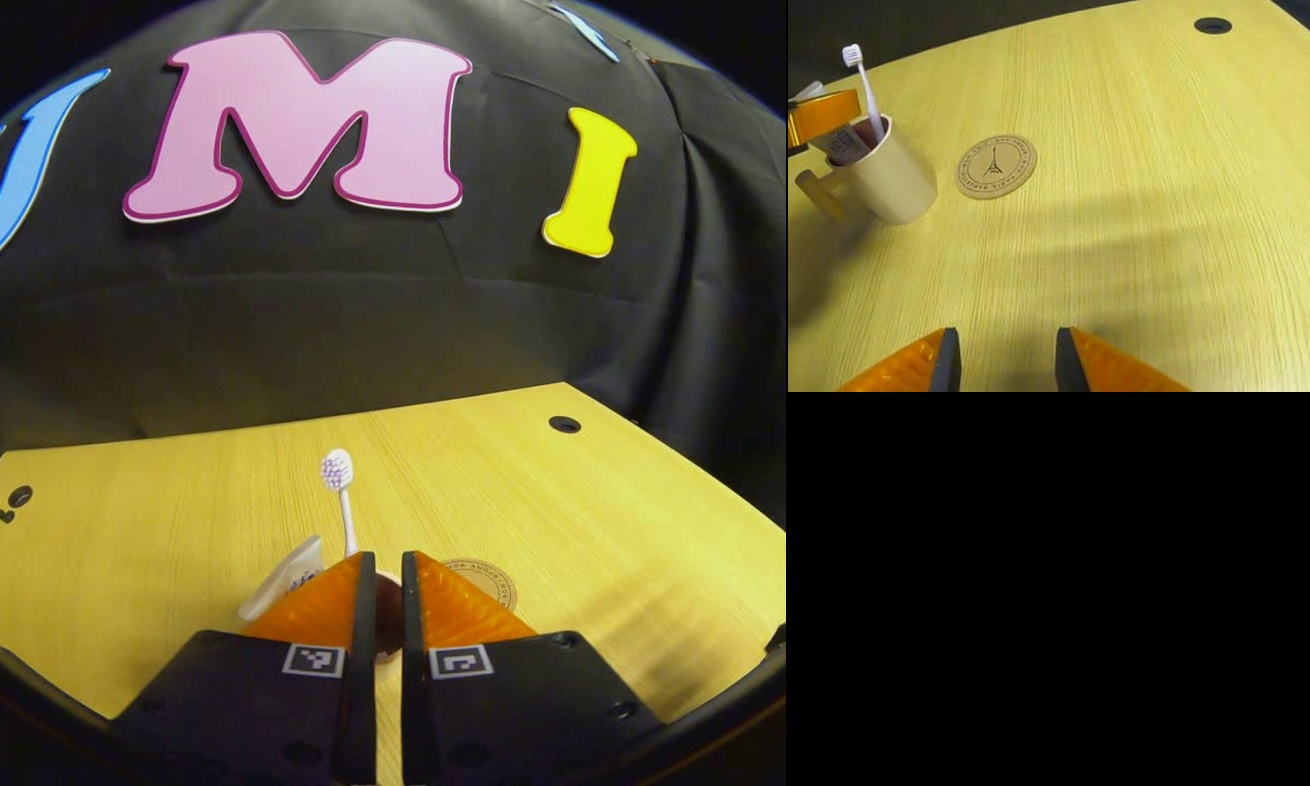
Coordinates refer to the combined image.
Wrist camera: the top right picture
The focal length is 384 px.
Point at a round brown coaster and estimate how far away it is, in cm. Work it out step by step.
Pixel: (996, 166)
Edges: (959, 187), (1032, 146)
Size in pixels = √((1032 − 959)² + (187 − 146)²) = 84 px
Physical size ≈ 9.1 cm
Distance = focal length × physical size ÷ size in pixels = 384 × 9.1 ÷ 84 = 41.6 cm
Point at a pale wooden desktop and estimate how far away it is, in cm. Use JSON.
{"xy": [1189, 206], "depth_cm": 28.2}
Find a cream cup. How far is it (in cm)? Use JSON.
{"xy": [887, 176], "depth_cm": 36.0}
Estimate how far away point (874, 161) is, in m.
0.347
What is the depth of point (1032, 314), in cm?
26.6
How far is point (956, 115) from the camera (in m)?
0.495
